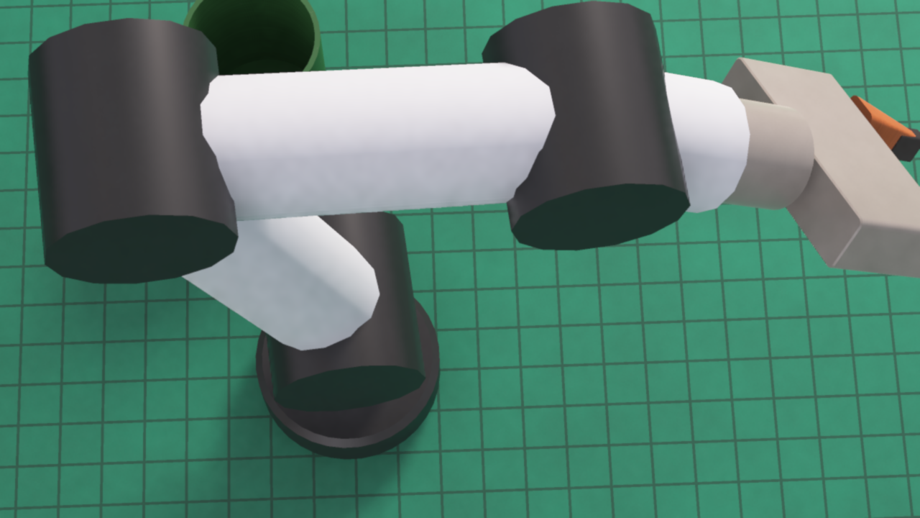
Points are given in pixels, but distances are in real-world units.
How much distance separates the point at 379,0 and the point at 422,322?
22.3 cm

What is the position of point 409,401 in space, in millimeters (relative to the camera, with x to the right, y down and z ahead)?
(-28, 79, 1184)

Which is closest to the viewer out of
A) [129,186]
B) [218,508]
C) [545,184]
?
[129,186]

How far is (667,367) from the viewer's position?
1.227 m

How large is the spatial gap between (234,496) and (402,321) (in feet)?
0.594

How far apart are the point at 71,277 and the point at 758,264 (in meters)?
0.497

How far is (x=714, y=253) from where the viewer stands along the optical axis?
1250 mm

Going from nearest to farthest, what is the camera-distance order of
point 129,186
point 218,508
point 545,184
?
point 129,186 < point 545,184 < point 218,508

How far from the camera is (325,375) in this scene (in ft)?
3.512

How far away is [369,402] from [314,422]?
61 mm

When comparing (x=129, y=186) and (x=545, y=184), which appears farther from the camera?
(x=545, y=184)

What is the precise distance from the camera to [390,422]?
46.45 inches

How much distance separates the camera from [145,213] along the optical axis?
0.829 metres

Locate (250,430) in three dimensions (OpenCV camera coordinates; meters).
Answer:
(-0.120, 0.098, 1.214)

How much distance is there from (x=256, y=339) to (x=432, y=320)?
0.102 metres

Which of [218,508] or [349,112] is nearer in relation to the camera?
[349,112]

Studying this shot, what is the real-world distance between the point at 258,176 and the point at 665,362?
42.3 cm

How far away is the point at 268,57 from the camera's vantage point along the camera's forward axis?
128.3 centimetres

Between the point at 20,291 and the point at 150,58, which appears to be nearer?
the point at 150,58

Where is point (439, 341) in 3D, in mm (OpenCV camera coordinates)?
(-12, 48, 1232)

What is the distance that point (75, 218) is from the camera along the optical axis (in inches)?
32.85

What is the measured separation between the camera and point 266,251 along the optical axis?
95.1 cm

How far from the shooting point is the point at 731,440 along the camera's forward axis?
47.74 inches
